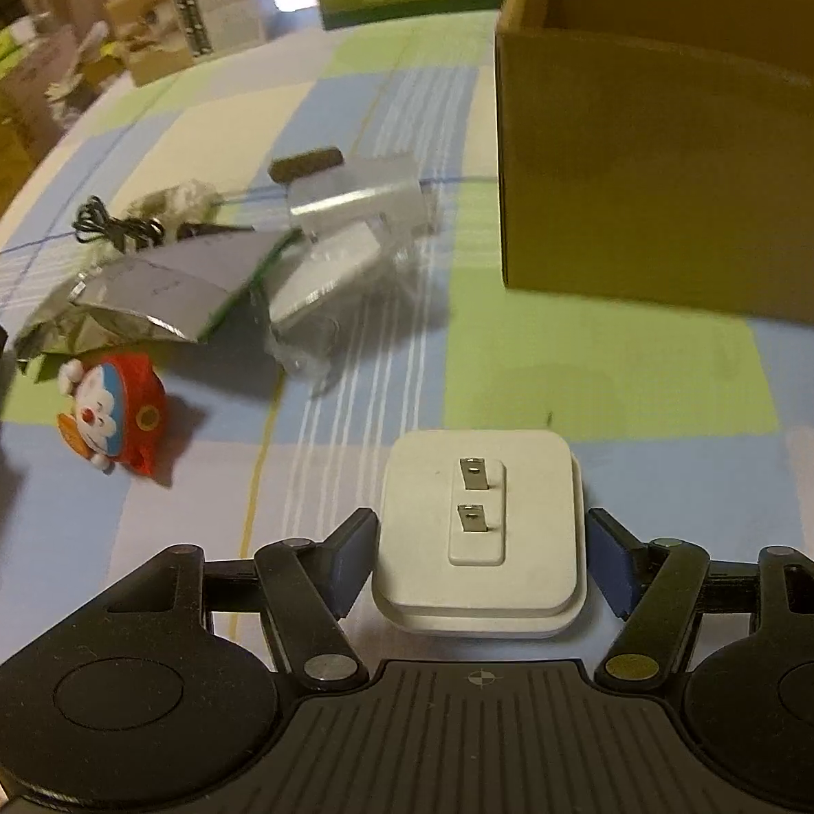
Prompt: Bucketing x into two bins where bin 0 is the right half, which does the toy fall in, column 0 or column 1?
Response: column 1

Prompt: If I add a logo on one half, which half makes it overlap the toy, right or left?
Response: left

